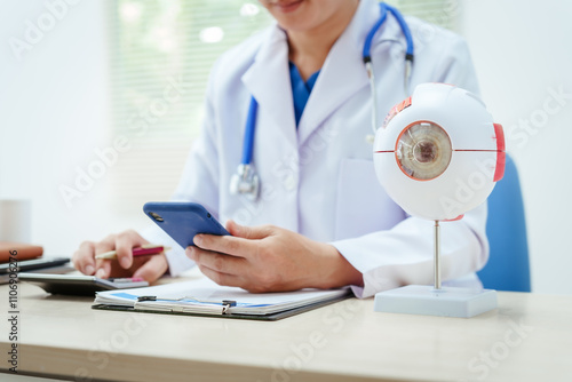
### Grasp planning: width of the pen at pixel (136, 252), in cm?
0.9 cm.

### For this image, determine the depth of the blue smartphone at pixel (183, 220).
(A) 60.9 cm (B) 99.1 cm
(B) 99.1 cm

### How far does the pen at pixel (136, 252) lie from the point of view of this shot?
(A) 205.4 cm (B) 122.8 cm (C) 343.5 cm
(B) 122.8 cm

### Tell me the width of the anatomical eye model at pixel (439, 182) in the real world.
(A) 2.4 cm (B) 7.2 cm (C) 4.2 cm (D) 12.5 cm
(D) 12.5 cm

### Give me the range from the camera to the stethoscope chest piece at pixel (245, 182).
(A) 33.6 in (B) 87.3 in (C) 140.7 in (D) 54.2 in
(D) 54.2 in

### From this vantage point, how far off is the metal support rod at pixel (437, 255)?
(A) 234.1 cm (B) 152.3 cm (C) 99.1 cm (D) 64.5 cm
(C) 99.1 cm

